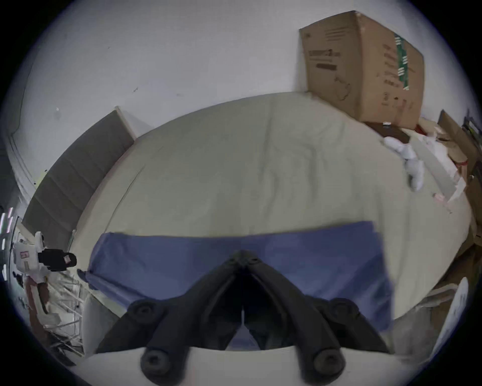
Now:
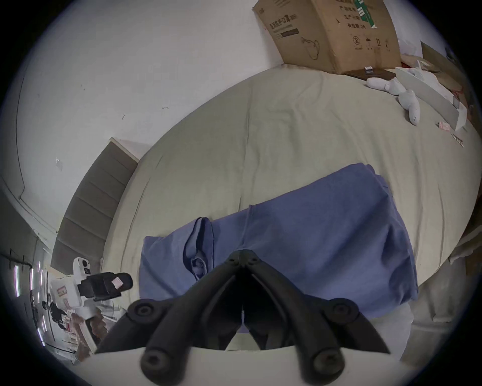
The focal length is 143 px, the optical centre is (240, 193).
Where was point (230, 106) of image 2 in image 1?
[249, 117]
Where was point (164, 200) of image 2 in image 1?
[161, 194]
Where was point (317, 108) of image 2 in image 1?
[336, 153]
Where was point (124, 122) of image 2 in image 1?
[135, 95]
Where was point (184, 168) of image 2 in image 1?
[190, 168]
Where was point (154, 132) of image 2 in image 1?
[160, 115]
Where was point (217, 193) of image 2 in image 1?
[227, 208]
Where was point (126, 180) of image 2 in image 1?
[118, 154]
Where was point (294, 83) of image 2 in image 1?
[317, 118]
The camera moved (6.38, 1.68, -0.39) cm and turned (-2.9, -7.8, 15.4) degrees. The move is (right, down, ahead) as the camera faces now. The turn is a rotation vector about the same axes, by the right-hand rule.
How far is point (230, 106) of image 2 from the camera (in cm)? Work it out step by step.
Same point in image 1: (249, 117)
Lens distortion: too large to triangulate
Depth by eye: about 53.8 cm
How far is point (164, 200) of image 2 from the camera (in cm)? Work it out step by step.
Same point in image 1: (161, 194)
Lens distortion: too large to triangulate
Depth by eye: about 37.9 cm
